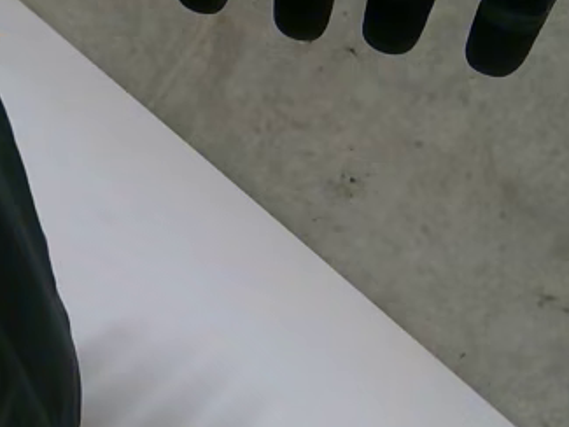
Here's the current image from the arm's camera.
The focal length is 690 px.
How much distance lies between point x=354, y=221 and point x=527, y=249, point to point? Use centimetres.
15.3cm

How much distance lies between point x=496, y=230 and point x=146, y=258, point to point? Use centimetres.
34.0cm

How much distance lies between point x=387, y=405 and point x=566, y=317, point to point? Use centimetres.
21.8cm

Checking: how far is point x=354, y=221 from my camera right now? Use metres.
0.685m

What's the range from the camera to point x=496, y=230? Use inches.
25.6in

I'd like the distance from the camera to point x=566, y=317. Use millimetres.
645mm

